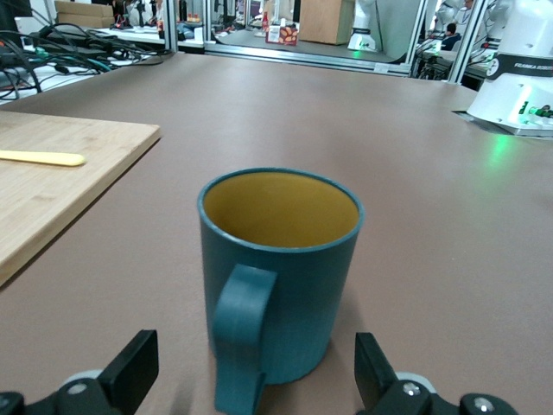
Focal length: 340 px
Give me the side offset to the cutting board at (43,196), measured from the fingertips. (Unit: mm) left: 199 mm
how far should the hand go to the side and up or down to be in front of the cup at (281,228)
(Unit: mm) right: 12 mm / up: 46 mm
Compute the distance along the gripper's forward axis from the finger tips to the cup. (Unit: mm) 57 mm
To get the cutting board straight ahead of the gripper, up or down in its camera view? up
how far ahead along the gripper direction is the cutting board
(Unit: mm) 136 mm
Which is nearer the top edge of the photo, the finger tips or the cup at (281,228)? the cup at (281,228)
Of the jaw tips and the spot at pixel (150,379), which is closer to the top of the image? the jaw tips
